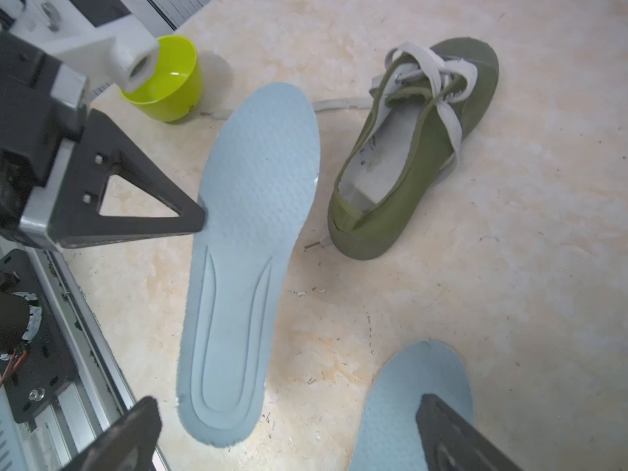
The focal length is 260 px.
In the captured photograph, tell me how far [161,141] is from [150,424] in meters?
0.364

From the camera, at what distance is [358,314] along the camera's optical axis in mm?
250

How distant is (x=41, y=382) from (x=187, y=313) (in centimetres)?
24.3

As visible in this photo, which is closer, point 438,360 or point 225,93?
point 438,360

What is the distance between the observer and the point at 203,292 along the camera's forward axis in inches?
6.16

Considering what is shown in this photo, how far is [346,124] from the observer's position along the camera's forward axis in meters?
0.327

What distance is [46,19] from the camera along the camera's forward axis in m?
0.120

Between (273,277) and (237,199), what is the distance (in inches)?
2.01

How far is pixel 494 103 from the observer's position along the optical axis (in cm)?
31.1

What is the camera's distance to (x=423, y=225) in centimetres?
27.3

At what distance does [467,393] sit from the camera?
0.217m

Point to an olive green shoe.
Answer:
[406, 155]

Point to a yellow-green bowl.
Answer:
(166, 81)

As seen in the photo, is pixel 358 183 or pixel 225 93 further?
pixel 225 93

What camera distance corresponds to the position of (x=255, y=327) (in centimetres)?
15.6

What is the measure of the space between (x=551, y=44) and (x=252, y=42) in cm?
36.7

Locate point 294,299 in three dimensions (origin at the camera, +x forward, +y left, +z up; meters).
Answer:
(0.260, 0.021, -0.060)

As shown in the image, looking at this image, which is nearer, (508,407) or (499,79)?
(508,407)

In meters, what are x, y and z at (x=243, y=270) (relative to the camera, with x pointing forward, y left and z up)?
(0.161, 0.045, -0.021)
